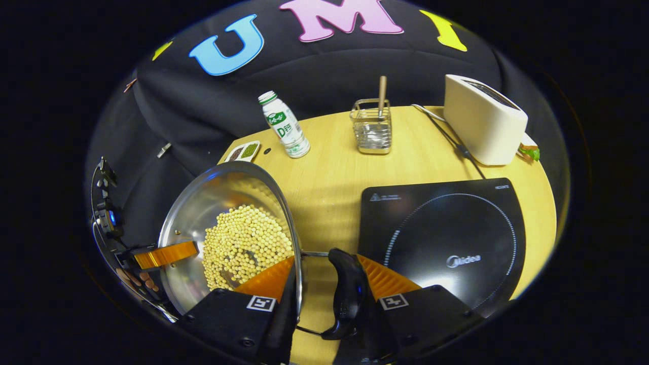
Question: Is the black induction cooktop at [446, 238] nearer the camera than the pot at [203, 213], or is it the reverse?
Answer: the black induction cooktop

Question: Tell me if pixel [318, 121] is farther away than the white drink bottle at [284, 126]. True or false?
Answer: true

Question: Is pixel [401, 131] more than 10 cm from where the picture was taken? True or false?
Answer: true

